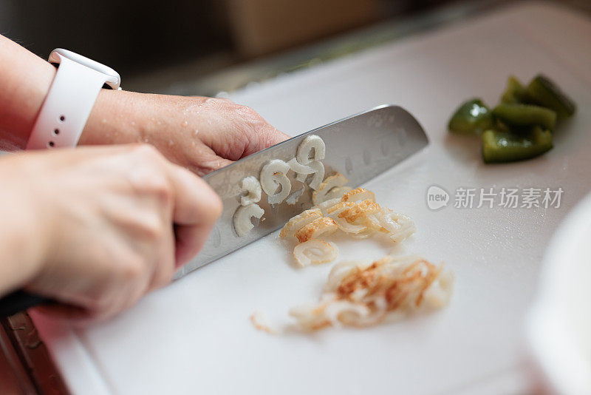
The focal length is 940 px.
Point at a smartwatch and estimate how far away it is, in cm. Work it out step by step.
Position in the image: (69, 99)
Edges: (42, 149), (91, 60)
Apparent size = sqrt((91 - 42)^2 + (149 - 60)^2) = 102 px
Real size: about 6.0 cm
Depth = focal length * real size / apparent size = 940 * 6.0 / 102 = 55.3 cm
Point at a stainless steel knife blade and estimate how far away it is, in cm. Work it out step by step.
Position in the image: (343, 156)
Edges: (174, 276), (414, 118)
Apparent size = sqrt((414 - 174)^2 + (276 - 118)^2) = 287 px
Real size: about 18.0 cm
Depth = focal length * real size / apparent size = 940 * 18.0 / 287 = 59.0 cm
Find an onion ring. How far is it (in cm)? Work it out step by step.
Position in the image: (315, 252)
Edges: (293, 254), (337, 249)
Apparent size = sqrt((337 - 293)^2 + (254 - 249)^2) = 44 px
Real size: about 2.6 cm
Depth = focal length * real size / apparent size = 940 * 2.6 / 44 = 55.5 cm
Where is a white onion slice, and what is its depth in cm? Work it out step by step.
Position in the image: (275, 180)
Edges: (275, 159), (276, 203)
Apparent size = sqrt((276 - 275)^2 + (203 - 159)^2) = 44 px
Real size: about 2.6 cm
Depth = focal length * real size / apparent size = 940 * 2.6 / 44 = 55.5 cm
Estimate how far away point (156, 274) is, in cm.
49.5
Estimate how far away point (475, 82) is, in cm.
70.6
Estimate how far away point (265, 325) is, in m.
0.520
